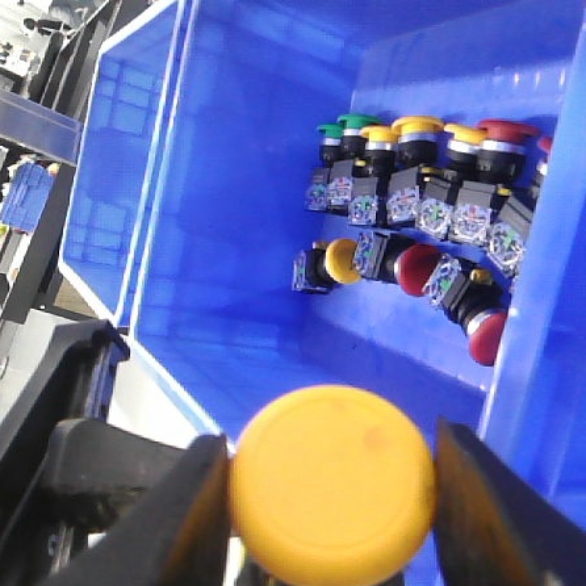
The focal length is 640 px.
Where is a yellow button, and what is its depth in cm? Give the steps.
Location: (333, 467)
Endpoints: (229, 490), (434, 490)
Span in the image = 434 - 229 = 205 px
Actual span ≈ 3.2 cm
Depth = focal length · actual span / span in the image = 640 · 3.2 / 205 = 10.0 cm
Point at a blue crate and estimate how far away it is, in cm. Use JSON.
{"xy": [141, 58], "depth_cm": 75.2}
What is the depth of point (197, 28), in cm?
49.6
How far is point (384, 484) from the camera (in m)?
0.100
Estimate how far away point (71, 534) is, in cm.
15.5
